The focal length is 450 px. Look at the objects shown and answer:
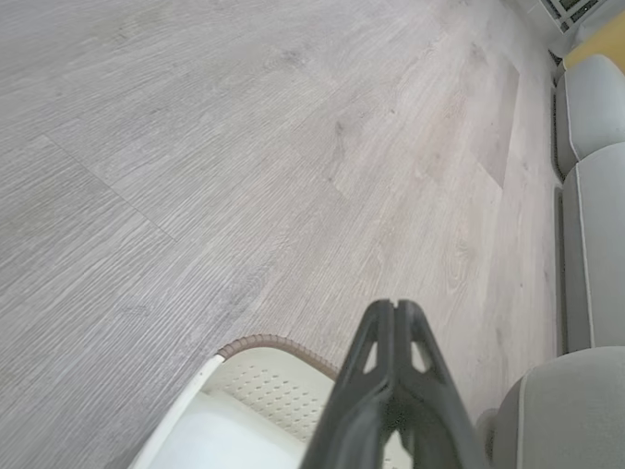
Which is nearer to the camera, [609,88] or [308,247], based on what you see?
[308,247]

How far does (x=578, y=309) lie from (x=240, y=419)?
97.5 centimetres

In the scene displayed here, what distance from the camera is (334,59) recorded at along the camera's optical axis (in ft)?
3.534

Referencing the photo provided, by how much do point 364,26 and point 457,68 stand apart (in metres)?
0.513

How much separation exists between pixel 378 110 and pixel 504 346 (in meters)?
0.625

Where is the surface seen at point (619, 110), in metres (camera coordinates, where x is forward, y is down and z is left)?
(1.683, -0.528, -1.262)

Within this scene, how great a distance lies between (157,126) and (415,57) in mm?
979

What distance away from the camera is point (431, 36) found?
158.8 cm

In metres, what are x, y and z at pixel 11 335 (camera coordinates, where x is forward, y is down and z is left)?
(0.464, 0.094, 0.273)

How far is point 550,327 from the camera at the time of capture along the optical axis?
43.07 inches

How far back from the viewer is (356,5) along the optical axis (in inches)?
51.40

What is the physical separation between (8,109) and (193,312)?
0.303 m

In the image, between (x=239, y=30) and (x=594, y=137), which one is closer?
(x=239, y=30)

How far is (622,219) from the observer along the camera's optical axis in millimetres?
1183

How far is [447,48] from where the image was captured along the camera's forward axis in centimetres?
165.4

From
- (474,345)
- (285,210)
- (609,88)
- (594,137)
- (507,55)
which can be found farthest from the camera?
(507,55)

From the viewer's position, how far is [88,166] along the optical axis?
0.594 metres

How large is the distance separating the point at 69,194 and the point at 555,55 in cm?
355.5

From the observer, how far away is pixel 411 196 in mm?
996

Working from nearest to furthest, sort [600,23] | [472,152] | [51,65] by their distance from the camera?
[51,65]
[472,152]
[600,23]

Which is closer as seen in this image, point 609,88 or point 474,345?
point 474,345

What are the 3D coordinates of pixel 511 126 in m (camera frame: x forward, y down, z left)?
(1.708, -0.436, -0.786)

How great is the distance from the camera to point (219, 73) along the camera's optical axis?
811 millimetres
